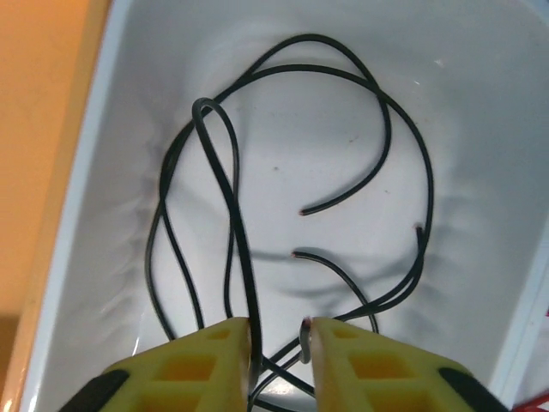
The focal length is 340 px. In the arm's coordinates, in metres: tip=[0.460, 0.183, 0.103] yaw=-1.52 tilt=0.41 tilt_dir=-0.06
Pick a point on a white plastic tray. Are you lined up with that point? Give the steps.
White plastic tray: pixel (480, 103)
Going straight down, the gripper lands at: (272, 267)
Gap right in the image ≈ 0.092 m
Gap up in the image ≈ 0.078 m
Image right, in the arm's axes = (cos(yaw), sin(yaw)) = (cos(-1.52), sin(-1.52)) = (0.051, -0.999)
Image up, in the arm's axes = (-sin(yaw), cos(yaw)) = (0.999, 0.051)
Move = gap right × image right + gap up × image up = 0.092 × (0.051, -0.999) + 0.078 × (0.999, 0.051) = (0.083, -0.088) m
Target = tip + move = (0.460, 0.183) + (0.083, -0.088) = (0.543, 0.095) m
Length of the move = √(0.083² + (-0.088)²) = 0.121 m
Lined up (within 0.02 m)? 0.121 ≥ 0.02, so no
